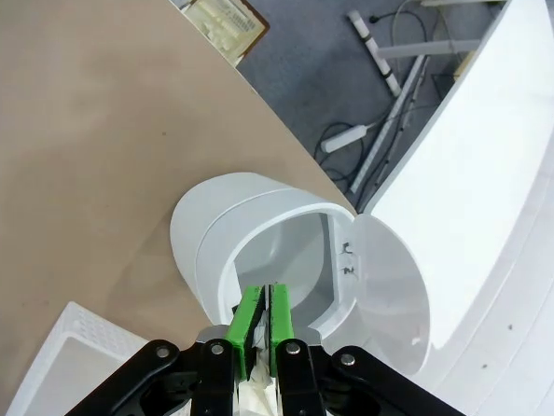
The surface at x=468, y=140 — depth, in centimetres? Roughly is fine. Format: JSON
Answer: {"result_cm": 59}
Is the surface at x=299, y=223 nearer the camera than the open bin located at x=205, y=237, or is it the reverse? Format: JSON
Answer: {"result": "open bin located at x=205, y=237"}
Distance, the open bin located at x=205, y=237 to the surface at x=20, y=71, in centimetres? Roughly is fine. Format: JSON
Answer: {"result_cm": 22}
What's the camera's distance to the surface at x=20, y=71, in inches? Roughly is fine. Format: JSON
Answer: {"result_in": 8}
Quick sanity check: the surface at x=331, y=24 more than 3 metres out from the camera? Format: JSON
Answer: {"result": false}
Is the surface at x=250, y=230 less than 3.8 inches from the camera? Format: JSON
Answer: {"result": false}
